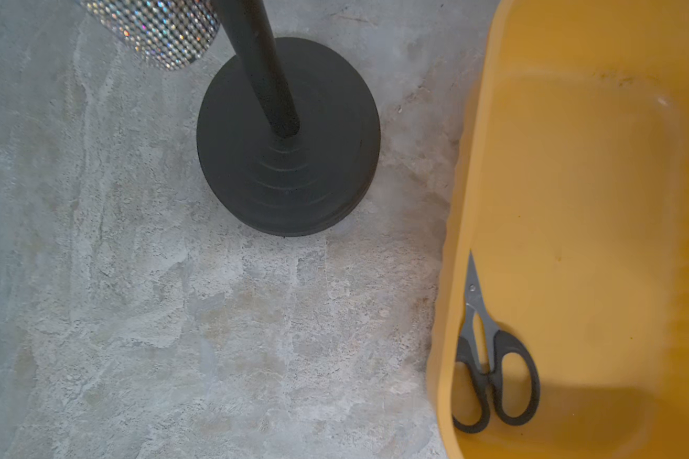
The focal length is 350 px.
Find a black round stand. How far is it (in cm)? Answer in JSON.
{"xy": [295, 182], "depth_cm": 20.0}
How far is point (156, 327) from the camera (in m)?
0.211
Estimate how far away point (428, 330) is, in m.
0.212
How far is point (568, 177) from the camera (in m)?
0.215
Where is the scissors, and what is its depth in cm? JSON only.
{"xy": [502, 341], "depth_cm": 20.9}
